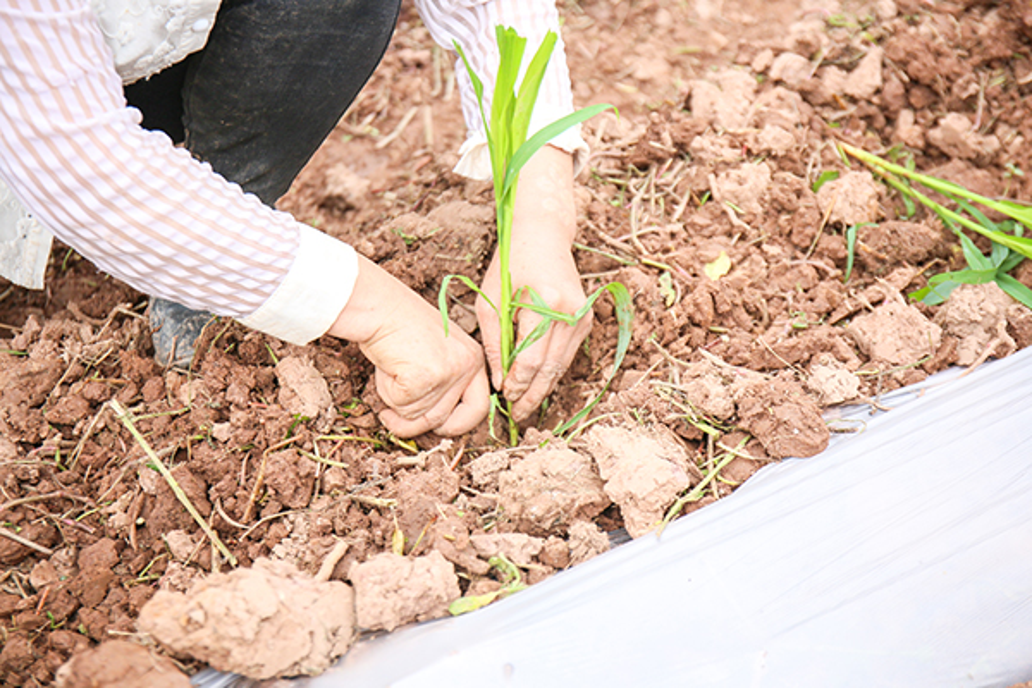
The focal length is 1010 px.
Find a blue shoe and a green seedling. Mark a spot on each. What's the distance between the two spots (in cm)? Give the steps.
Blue shoe: pixel (176, 332), depth ≈ 91.3 cm
Green seedling: pixel (504, 191), depth ≈ 78.9 cm
Offset across the image ≈ 31.8 cm
Depth offset = 91.3 - 78.9 = 12.4 cm
Straight-line distance = √(offset across the image² + depth offset²) = √(31.8² + 12.4²) = 34.1 cm
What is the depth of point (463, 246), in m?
0.971
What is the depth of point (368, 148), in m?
1.256
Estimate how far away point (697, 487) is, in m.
0.772
